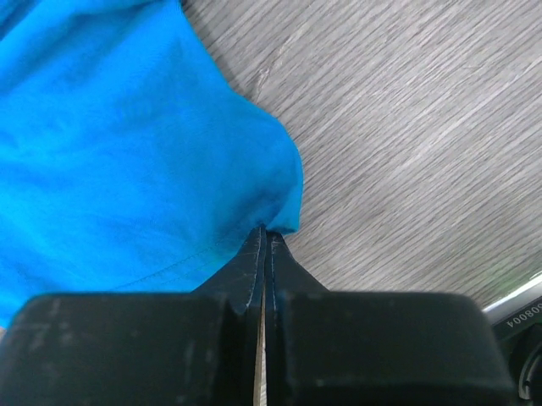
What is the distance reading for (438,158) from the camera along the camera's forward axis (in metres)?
0.140

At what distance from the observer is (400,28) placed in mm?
128

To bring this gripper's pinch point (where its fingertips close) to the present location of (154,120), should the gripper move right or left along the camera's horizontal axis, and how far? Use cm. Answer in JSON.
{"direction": "left", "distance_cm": 4.7}

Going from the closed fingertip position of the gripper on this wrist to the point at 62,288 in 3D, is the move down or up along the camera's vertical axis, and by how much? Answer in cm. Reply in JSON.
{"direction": "down", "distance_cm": 2.4}

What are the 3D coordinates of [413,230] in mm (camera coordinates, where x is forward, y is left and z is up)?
(148, -63, -13)

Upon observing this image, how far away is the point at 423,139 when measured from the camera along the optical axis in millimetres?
138

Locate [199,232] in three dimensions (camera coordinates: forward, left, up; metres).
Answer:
(0.151, 0.033, -0.014)

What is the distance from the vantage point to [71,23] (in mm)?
128

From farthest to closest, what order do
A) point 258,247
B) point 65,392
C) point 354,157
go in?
point 354,157 → point 258,247 → point 65,392

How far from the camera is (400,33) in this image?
0.422 ft

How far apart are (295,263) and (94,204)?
100 millimetres

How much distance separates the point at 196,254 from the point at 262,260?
0.056 meters

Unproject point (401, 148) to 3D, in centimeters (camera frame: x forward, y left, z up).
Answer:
(14.0, -5.5, 2.3)

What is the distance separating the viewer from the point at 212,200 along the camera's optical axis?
14.7 centimetres

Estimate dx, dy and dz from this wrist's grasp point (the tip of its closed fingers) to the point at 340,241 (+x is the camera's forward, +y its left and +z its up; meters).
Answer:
(0.002, -0.034, 0.000)

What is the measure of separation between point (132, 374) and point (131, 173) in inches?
5.06

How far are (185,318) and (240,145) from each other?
0.371 ft

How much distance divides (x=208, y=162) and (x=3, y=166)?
0.306 ft

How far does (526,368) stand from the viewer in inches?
5.79

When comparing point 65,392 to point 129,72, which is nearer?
point 65,392

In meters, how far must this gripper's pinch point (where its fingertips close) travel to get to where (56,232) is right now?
0.098

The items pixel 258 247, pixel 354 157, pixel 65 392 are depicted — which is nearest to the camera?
pixel 65 392

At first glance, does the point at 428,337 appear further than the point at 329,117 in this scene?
No

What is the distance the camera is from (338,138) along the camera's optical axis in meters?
0.140

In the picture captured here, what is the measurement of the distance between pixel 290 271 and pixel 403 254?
0.254 feet

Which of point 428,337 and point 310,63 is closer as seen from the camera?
point 428,337

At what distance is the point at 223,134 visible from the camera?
13.9cm
